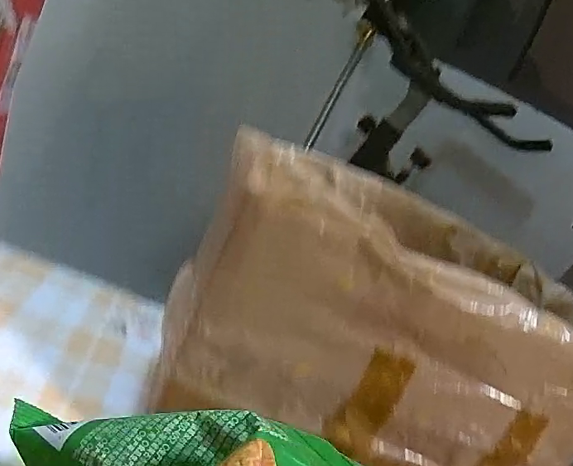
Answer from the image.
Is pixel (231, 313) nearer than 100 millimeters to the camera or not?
no
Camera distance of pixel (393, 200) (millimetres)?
535
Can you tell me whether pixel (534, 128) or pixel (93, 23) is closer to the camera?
pixel (93, 23)
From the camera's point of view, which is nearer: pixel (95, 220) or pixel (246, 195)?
pixel (246, 195)
